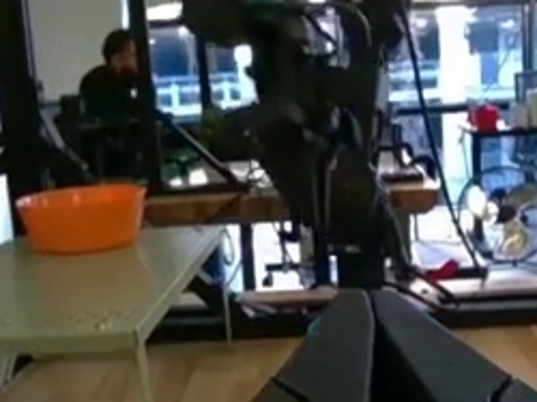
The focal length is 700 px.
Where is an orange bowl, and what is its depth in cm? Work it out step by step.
Pixel: (84, 220)
Opposite edges: (24, 226), (143, 213)
Size in the image = √((143 − 24)² + (226 − 213)²) = 120 px
Actual size ≈ 11.0 cm
Depth = focal length × actual size ÷ size in the image = 700 × 11.0 ÷ 120 = 64.2 cm
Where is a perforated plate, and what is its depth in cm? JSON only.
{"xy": [16, 302], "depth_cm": 48.3}
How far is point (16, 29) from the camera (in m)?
0.744
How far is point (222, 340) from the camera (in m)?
0.774
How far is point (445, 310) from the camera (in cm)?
78.2
